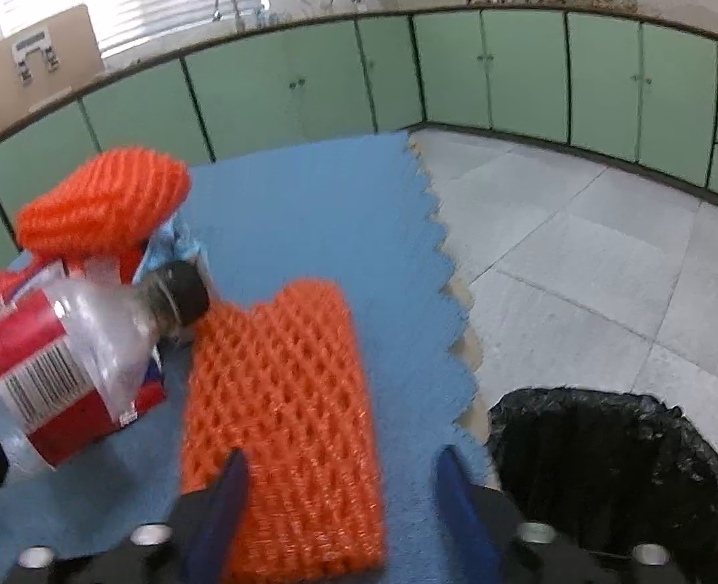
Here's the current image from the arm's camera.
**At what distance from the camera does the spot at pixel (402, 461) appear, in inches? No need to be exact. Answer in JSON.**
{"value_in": 5}

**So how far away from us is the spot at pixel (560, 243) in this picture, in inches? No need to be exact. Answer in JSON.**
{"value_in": 46}

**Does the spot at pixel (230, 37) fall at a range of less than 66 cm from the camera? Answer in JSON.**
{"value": false}

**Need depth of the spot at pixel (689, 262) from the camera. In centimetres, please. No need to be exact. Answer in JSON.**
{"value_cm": 101}

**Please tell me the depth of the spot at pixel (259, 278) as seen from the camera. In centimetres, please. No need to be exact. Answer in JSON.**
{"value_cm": 24}

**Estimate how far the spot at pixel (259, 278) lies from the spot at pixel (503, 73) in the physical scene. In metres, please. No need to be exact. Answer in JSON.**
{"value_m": 2.13}

